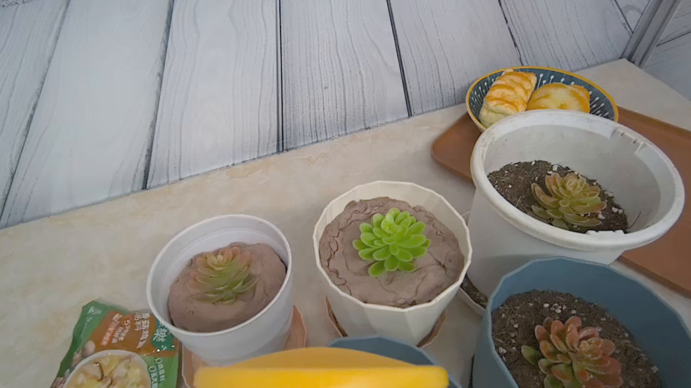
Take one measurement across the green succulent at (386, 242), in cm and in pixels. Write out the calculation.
Physical span ~ 5.8 cm
Edge pixels: (357, 249), (423, 235)
Span in pixels = sqrt((423 - 357)**2 + (249 - 235)**2) = 67 px
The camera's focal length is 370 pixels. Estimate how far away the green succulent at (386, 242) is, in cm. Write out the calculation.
Distance = focal length * physical span / span in pixels = 370 * 5.8 / 67 = 32.0 cm
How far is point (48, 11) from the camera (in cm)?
43.2
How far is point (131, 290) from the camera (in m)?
0.472
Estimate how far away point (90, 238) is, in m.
0.529
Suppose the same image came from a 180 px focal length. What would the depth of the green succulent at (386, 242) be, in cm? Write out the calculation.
Distance = focal length * physical span / span in pixels = 180 * 5.8 / 67 = 15.6 cm
